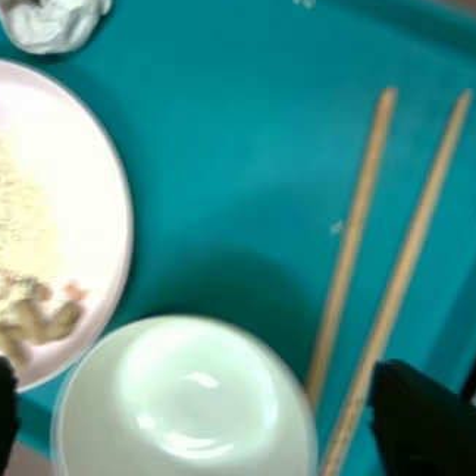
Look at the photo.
- Q: lateral offset of the white bowl at <184, 404> from the end effector's fingertips. Give it in m.
- left by 0.006m
- sideways move needed to align with the teal tray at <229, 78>? Give it in m.
- right by 0.018m
- Is the chopstick at <347, 423> leftward or rightward of the gripper?
a) right b) left
- a
- Find how much the chopstick at <347, 423> is above or below the end effector axis, per the wrist camera.
a) up by 0.135m b) down by 0.135m
- b
- how far is the teal tray in front of gripper along the direction its pointing
a) 0.197m b) 0.110m
- a
